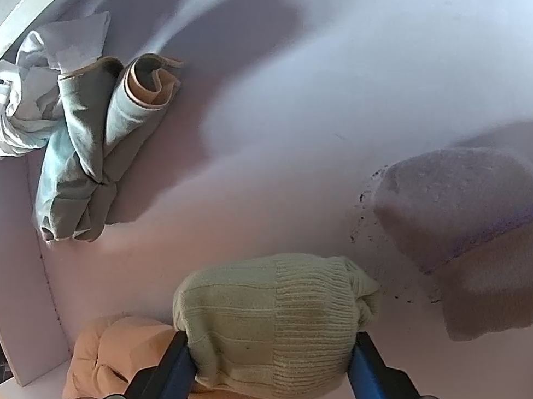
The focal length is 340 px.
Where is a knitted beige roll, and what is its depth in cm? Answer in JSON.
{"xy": [270, 327], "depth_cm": 10.7}
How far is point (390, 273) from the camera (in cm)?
15.8
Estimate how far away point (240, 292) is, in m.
0.11
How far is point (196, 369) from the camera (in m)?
0.11
